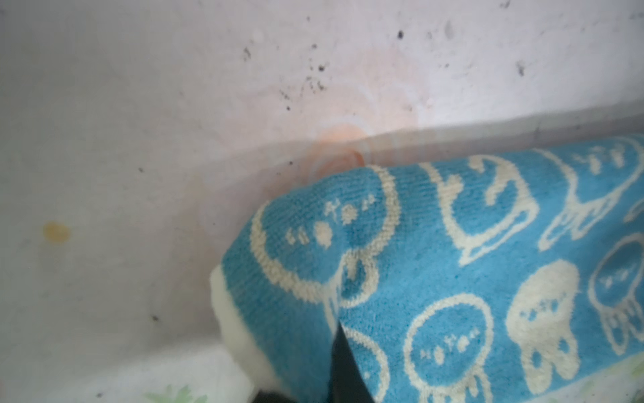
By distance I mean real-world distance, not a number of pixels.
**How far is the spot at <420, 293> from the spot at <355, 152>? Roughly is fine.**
0.06m.

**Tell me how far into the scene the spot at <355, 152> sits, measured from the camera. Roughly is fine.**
0.08m.

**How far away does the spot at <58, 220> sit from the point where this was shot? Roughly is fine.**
0.06m.

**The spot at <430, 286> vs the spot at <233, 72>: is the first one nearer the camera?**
No.

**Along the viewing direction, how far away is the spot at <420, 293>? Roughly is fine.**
0.09m.

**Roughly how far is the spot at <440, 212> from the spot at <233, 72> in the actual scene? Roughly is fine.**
0.08m.

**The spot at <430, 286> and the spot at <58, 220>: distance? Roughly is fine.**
0.13m.

